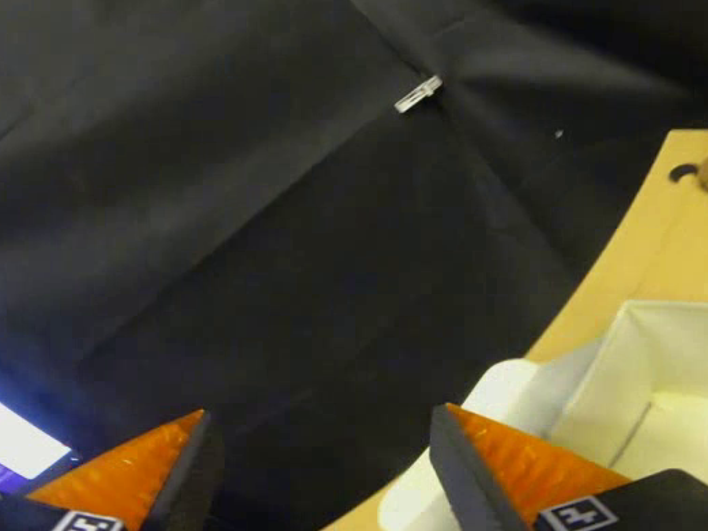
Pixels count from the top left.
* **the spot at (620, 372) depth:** 25.9 cm
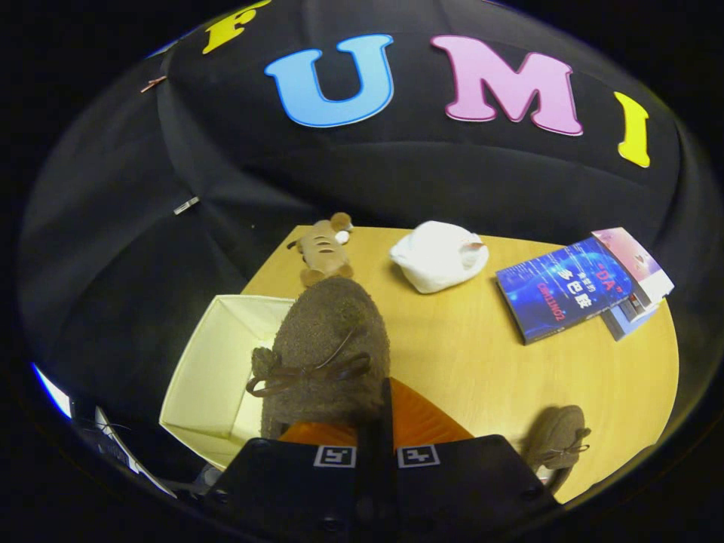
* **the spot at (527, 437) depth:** 21.8 cm
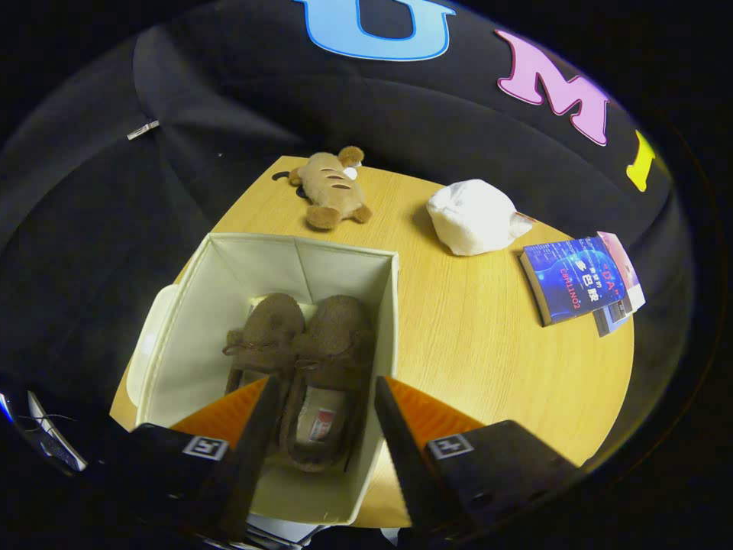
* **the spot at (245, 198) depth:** 49.5 cm
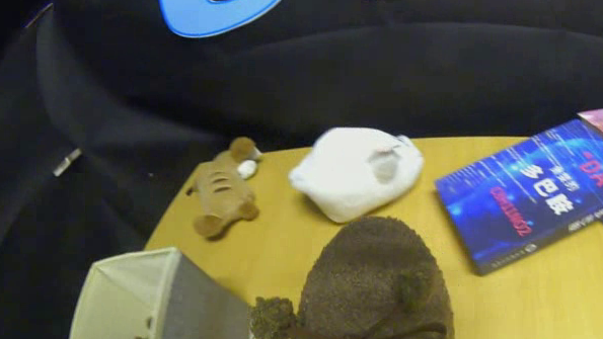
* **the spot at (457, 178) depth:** 43.5 cm
